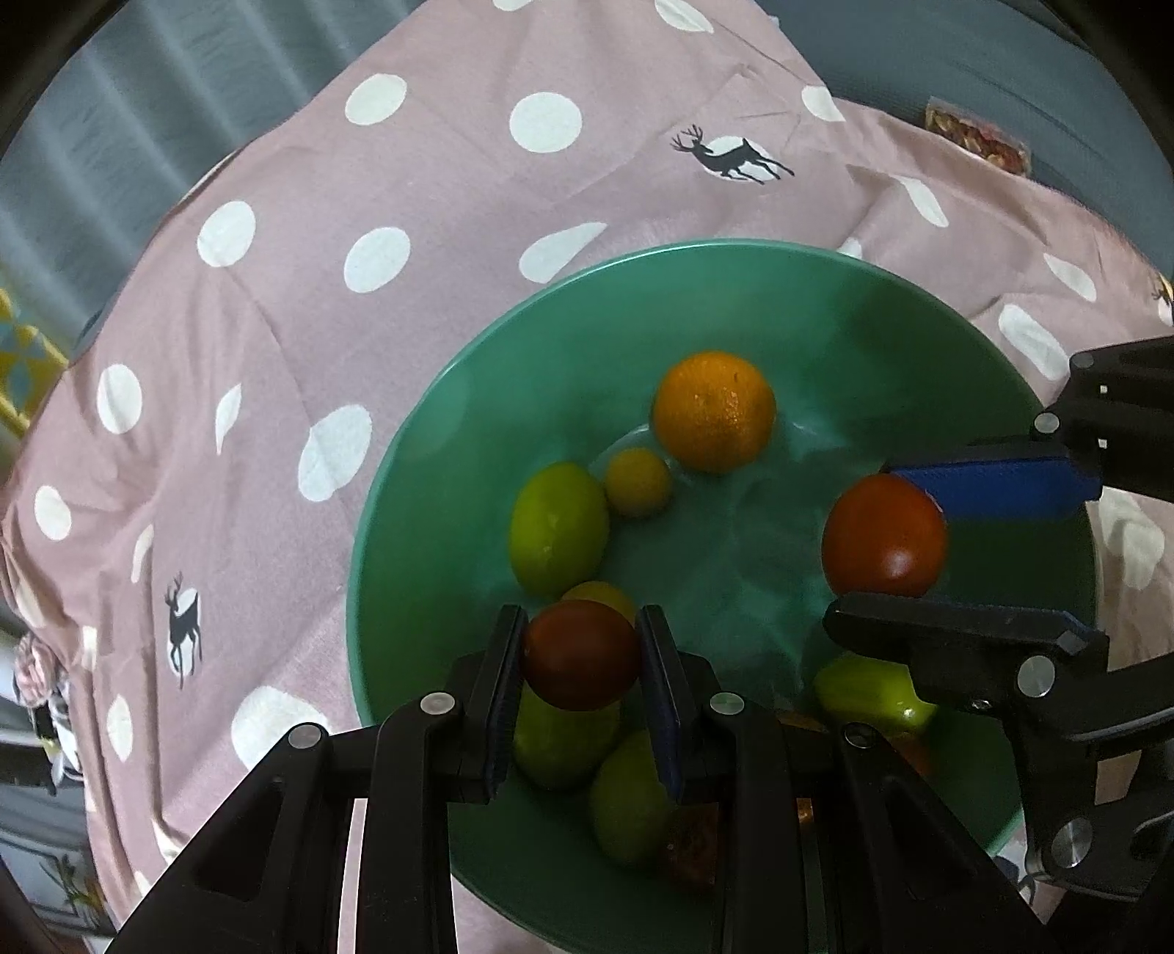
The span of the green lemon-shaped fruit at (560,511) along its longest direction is 2.0 inches.
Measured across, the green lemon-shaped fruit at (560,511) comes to 1.4 inches.
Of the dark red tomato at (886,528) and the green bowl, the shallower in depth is the dark red tomato.
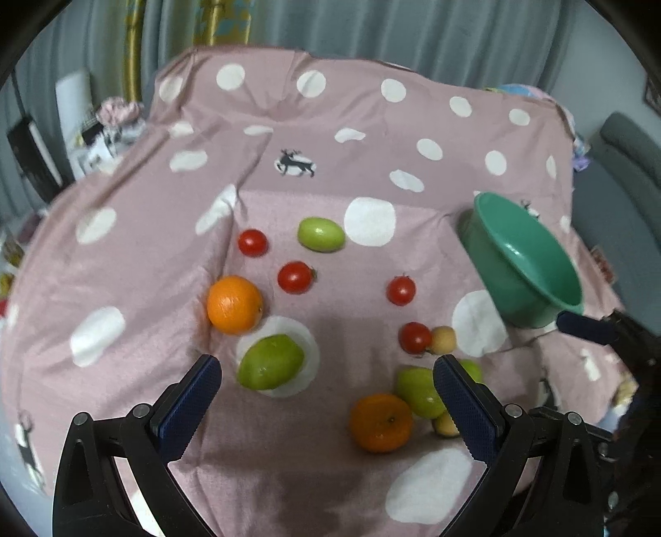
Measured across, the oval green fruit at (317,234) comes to 2.0 inches.
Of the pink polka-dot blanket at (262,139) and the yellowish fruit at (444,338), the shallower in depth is the yellowish fruit.
